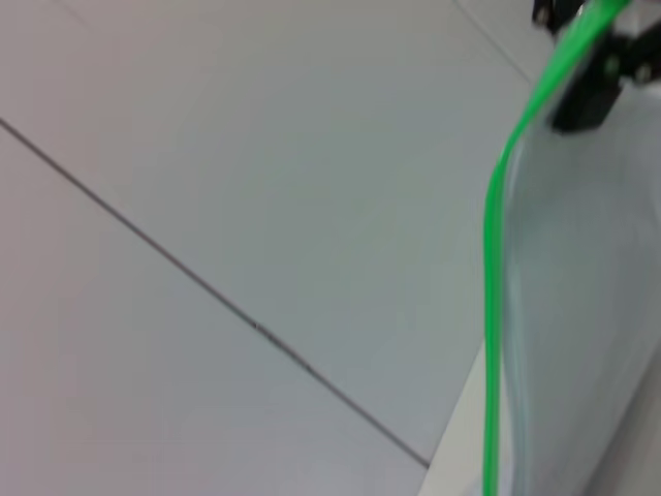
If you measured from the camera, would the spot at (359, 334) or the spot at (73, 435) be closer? the spot at (73, 435)
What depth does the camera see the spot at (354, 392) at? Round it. 0.42 m
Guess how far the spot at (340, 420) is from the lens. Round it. 0.41 m
